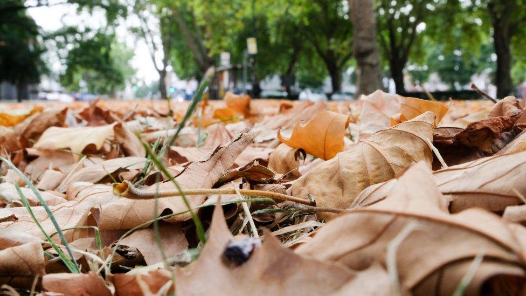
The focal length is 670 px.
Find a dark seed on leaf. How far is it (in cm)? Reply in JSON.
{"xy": [241, 249], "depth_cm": 20.7}
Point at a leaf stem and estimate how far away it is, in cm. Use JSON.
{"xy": [140, 194], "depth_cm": 23.6}
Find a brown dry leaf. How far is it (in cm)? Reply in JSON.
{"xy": [185, 179], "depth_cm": 29.2}
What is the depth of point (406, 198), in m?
0.201
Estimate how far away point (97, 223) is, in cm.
27.8
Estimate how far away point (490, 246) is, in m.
0.183
